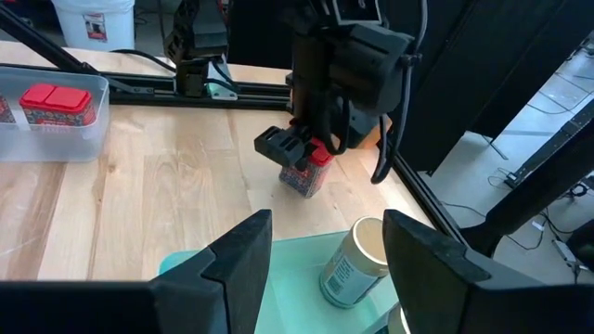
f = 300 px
### teleop check: sideways distance from claw to the jar at pixel [304, 176]? Report lengths in metres. Return JSON. Use signs: + is left.
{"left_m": 0.003}

### How far from the camera would you say the jar at pixel [304, 176] is? Report lengths in metres. Return JSON.
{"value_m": 0.444}

